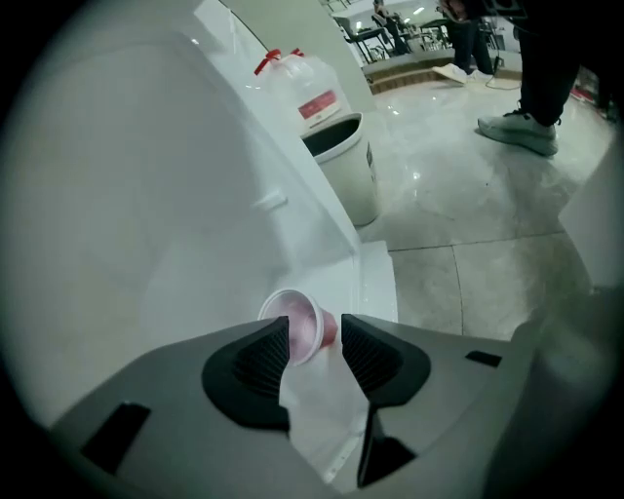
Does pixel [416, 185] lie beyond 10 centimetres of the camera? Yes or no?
yes
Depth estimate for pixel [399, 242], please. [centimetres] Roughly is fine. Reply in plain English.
I'd say 29 centimetres.
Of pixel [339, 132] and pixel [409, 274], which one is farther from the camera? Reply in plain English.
Pixel [339, 132] is further.
